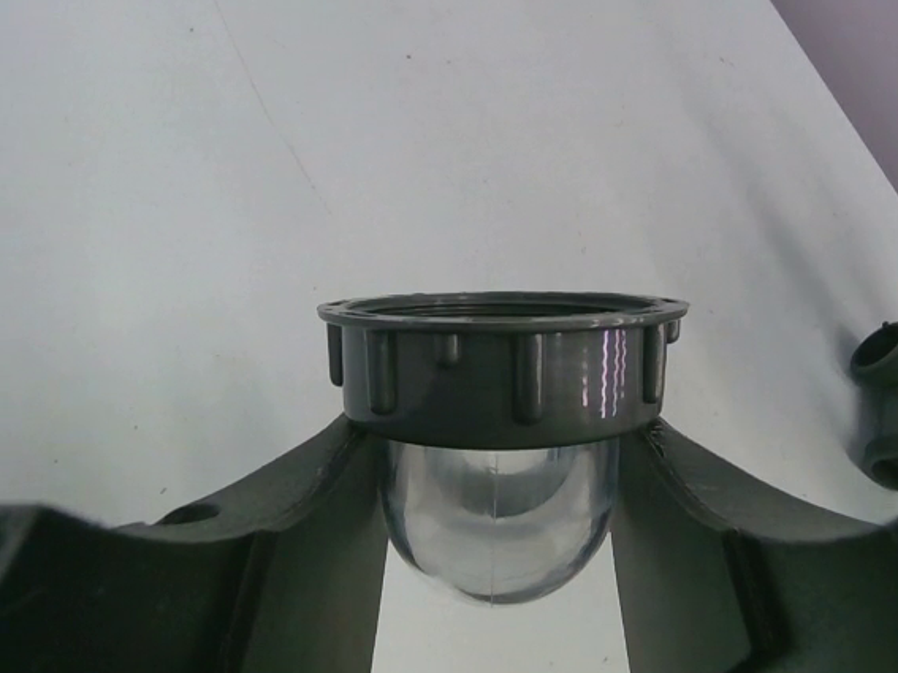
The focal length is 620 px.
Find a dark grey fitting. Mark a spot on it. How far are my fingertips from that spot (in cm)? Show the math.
Where the fingertips would meet: at (501, 382), depth ≈ 14.9 cm
Dark grey fitting: at (456, 371), depth ≈ 9.9 cm
Forward = object depth − fingertip depth = 9.9 − 14.9 = -5.0 cm
Right of the fingertips ≈ -0.6 cm
Down from the fingertips ≈ -0.8 cm
Total distance = √(forward² + right² + down²) = √((-5.0)² + (-0.6)² + (-0.8)²) = 5.1 cm
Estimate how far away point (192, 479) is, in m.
0.295
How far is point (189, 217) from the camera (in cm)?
34.8
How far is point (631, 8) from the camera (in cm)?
62.8
